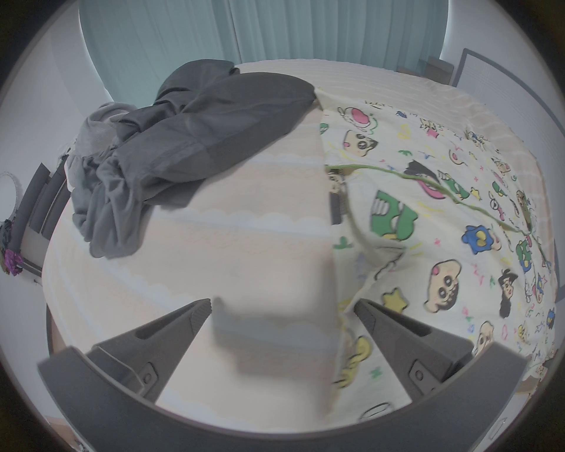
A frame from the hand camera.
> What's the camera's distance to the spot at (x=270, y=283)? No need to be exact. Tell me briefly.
The spot at (x=270, y=283) lies at roughly 10 cm from the camera.
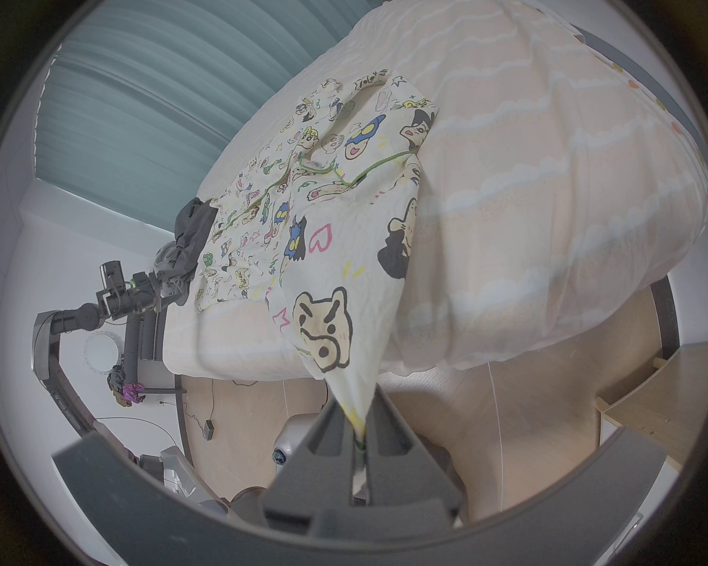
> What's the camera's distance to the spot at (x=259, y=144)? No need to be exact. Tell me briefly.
The spot at (x=259, y=144) lies at roughly 49 cm from the camera.
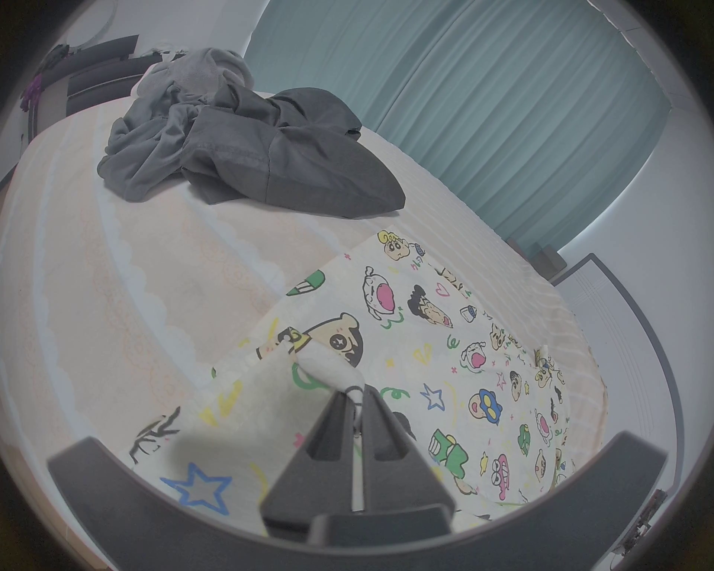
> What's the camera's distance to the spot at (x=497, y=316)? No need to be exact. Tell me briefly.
The spot at (x=497, y=316) lies at roughly 29 cm from the camera.
